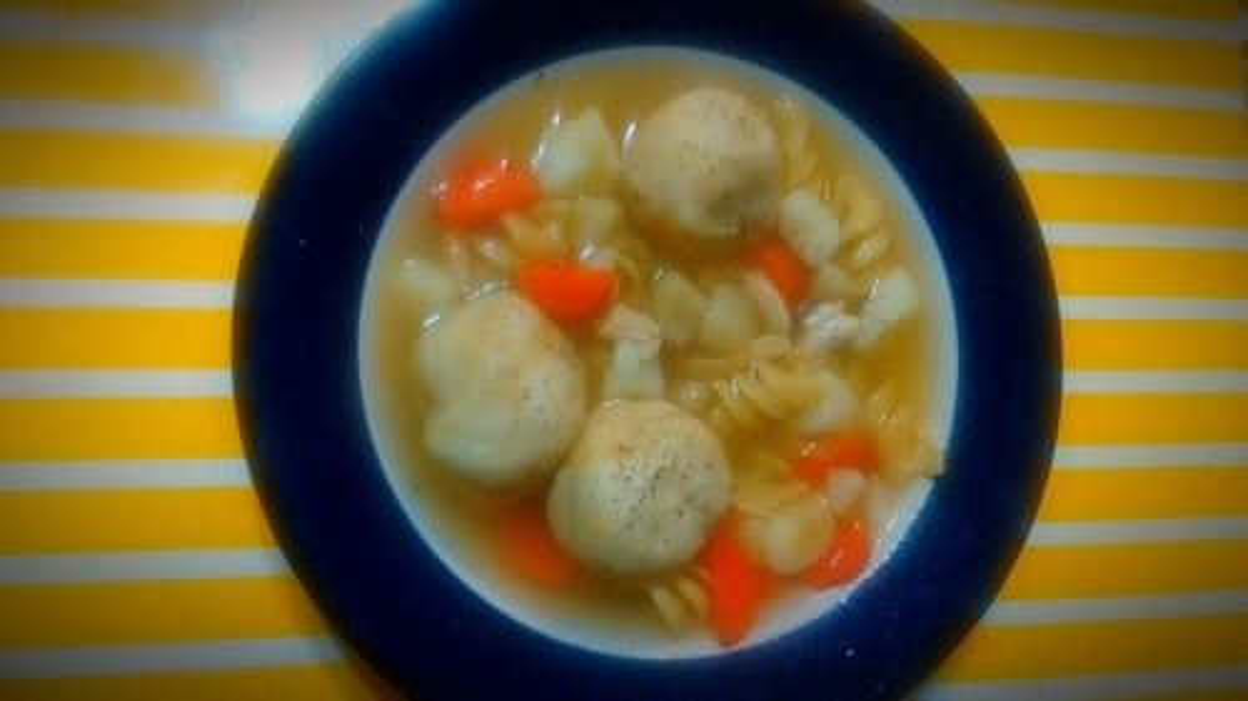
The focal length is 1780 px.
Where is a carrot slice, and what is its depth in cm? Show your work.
Location: (732, 584)
Endpoints: (725, 517), (737, 639)
Size in pixels = √((737 − 725)² + (639 − 517)²) = 123 px
Actual size ≈ 3.4 cm
Distance = focal length × actual size / size in pixels = 1780 × 3.4 / 123 = 49.2 cm
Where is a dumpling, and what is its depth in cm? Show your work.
Location: (500, 390)
Endpoints: (482, 298), (517, 485)
Size in pixels = √((517 − 482)² + (485 − 298)²) = 190 px
Actual size ≈ 5.1 cm
Distance = focal length × actual size / size in pixels = 1780 × 5.1 / 190 = 47.8 cm
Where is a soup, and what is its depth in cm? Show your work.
Location: (657, 350)
Endpoints: (542, 71), (772, 634)
Size in pixels = √((772 − 542)² + (634 − 71)²) = 608 px
Actual size ≈ 17.0 cm
Distance = focal length × actual size / size in pixels = 1780 × 17.0 / 608 = 49.8 cm
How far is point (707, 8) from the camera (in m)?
0.483
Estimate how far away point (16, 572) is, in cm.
47.9
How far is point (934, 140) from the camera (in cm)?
49.6
